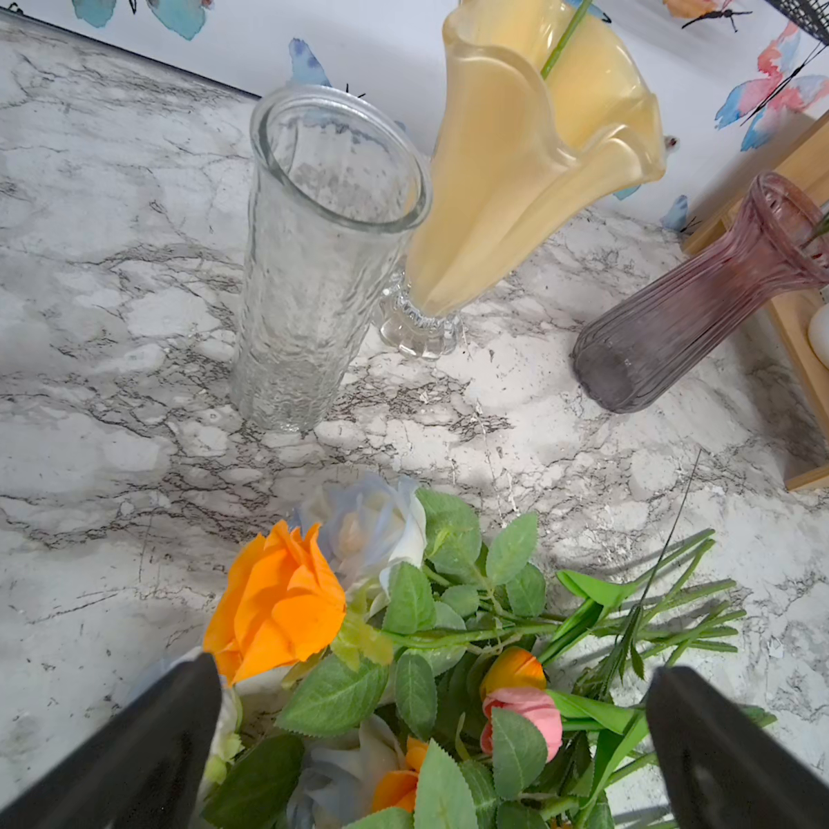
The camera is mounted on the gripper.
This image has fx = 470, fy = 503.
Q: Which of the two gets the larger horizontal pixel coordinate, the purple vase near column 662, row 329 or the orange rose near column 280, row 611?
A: the purple vase
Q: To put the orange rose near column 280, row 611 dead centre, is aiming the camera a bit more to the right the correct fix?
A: no
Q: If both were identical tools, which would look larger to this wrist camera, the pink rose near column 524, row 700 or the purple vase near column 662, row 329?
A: the pink rose
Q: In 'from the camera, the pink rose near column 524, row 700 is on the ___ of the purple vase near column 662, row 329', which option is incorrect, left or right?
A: right
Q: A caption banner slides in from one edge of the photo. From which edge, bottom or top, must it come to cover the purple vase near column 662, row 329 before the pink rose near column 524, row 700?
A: top
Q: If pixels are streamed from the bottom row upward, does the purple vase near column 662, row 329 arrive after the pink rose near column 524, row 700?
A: yes
